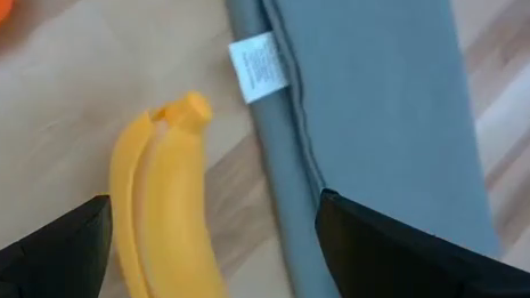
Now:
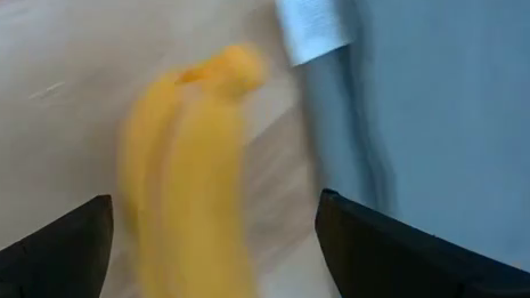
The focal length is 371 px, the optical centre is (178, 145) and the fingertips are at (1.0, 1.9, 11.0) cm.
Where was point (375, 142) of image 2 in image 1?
[316, 162]
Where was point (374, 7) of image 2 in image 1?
[304, 55]
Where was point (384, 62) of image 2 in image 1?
[318, 99]
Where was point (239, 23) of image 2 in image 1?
[201, 71]
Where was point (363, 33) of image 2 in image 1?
[299, 77]
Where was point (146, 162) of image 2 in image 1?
[131, 184]
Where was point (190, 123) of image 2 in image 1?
[163, 152]
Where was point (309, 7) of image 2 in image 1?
[256, 58]
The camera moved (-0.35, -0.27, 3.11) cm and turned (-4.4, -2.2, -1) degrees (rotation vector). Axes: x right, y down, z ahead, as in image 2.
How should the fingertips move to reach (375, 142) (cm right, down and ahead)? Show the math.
In image 1: (316, 162)
Lens distortion: small
With the camera's turn undone = (316, 162) rotated by (4.4, 2.2, 1) degrees = (332, 136)
Parallax in x = 332 − 375 = -43 px
Pixels from centre = 332 − 178 = 154 px
Depth = (focal length × move right − pixels from centre × move ahead) ÷ parallax = (371 × (-0.35) − 154 × 3.11) ÷ (-43) = (-129.85 − 478.94) ÷ (-43) = -608.79 ÷ (-43) = 14.2 cm
Right of the camera = (x − centre x) × depth ÷ focal length = (375 − 178) × 14.2 ÷ 371 = 7.5 cm
Down from the camera = (y − centre y) × depth ÷ focal length = (142 − 145) × 14.2 ÷ 371 = -0.1 cm
Offset = (right, down, depth) − fingertips = (7.5, -0.1, 14.2) − (1.0, 1.9, 11.0) = (6.5, -2.0, 3.2) cm
Is that point where the fingertips would close? no
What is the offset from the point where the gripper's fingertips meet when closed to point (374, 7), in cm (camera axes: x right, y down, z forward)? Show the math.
In image 1: (304, 55)
Lens distortion: small
With the camera's turn undone = (304, 55) rotated by (4.4, 2.2, 1) degrees = (325, 25)
Parallax in x = 325 − 374 = -49 px
Pixels from centre = 325 − 178 = 147 px
Depth = (focal length × move right − pixels from centre × move ahead) ÷ parallax = (371 × (-0.35) − 147 × 3.11) ÷ (-49) = (-129.85 − 457.17) ÷ (-49) = -587.02 ÷ (-49) = 12.0 cm
Right of the camera = (x − centre x) × depth ÷ focal length = (374 − 178) × 12.0 ÷ 371 = 6.3 cm
Down from the camera = (y − centre y) × depth ÷ focal length = (7 − 145) × 12.0 ÷ 371 = -4.5 cm
Offset = (right, down, depth) − fingertips = (6.3, -4.5, 12.0) − (1.0, 1.9, 11.0) = (5.3, -6.4, 1.0) cm
Is that point where the fingertips would close? no
